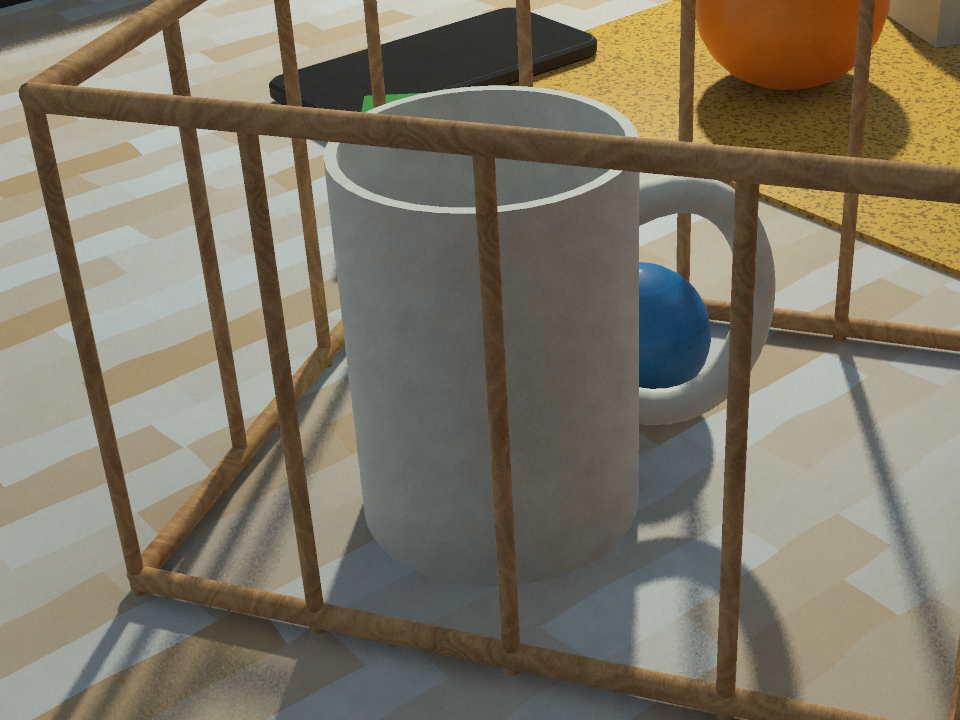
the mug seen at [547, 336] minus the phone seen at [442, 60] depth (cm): -33.5
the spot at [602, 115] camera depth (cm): 38.1
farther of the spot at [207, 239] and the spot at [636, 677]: spot at [207, 239]
